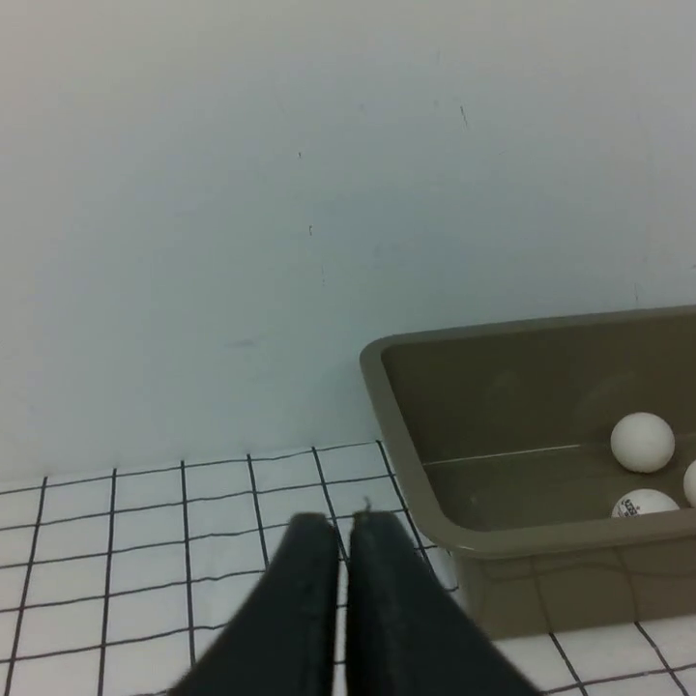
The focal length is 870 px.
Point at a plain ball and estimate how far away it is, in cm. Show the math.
Position in the image: (641, 441)
Edges: (642, 413), (642, 472)
Span in the image = 472 - 413 = 59 px
True span: about 4.0 cm
Depth = focal length * true span / span in the image = 870 * 4.0 / 59 = 59.0 cm
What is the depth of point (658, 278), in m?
0.626
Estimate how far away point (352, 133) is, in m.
0.549
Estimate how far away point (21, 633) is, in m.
0.488
